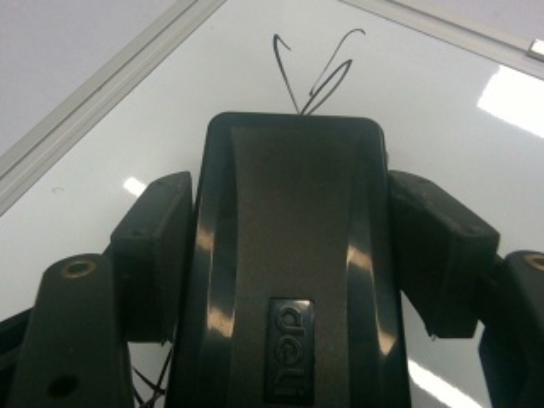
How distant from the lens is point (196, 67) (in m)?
0.16

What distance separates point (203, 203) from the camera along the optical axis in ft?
0.30

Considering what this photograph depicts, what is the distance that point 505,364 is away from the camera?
2.49 inches

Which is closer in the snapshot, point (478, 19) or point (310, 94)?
point (310, 94)

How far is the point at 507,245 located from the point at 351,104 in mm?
79

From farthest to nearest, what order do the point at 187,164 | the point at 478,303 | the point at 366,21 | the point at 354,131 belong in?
the point at 366,21 → the point at 187,164 → the point at 354,131 → the point at 478,303

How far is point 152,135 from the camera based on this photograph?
0.14 meters

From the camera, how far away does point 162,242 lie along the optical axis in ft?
0.23

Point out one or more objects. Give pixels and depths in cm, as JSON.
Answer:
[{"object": "glossy black eraser", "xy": [291, 255], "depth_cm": 8.3}]

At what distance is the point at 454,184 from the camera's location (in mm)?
140

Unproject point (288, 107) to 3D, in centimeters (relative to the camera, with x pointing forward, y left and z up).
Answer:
(15.3, -0.7, 4.0)

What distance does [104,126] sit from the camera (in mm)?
147

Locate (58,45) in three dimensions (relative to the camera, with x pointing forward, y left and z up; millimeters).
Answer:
(170, 101, 75)

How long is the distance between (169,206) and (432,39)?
155 mm

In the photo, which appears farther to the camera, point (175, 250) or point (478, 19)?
point (478, 19)

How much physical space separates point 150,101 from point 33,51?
70mm

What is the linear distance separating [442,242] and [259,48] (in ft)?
0.40

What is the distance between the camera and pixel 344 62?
0.16 m
